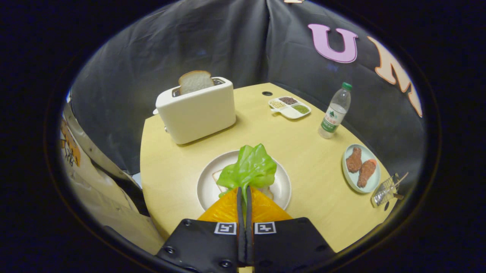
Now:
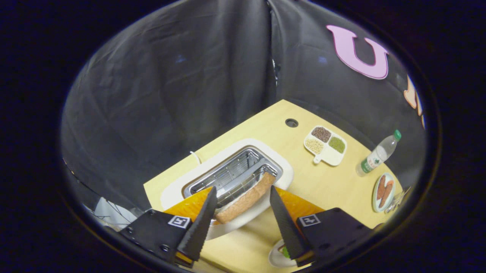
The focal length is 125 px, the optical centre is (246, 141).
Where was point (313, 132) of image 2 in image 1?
[280, 98]
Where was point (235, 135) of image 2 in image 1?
hidden
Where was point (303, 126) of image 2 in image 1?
[276, 95]
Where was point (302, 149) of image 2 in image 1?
[267, 106]
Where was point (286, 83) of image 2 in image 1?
[273, 71]
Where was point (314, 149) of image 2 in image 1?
[276, 106]
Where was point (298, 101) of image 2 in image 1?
[282, 85]
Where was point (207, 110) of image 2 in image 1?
hidden
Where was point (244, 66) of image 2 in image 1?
[242, 56]
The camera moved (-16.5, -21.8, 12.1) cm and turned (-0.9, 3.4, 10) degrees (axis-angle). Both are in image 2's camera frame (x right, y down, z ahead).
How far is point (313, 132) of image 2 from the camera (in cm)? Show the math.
Match in image 1: (280, 98)
Lens distortion: too large to triangulate
Depth by eye ≈ 41.4 cm
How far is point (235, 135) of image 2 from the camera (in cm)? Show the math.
Match in image 1: hidden, so can't triangulate
Depth by eye ≈ 46.2 cm
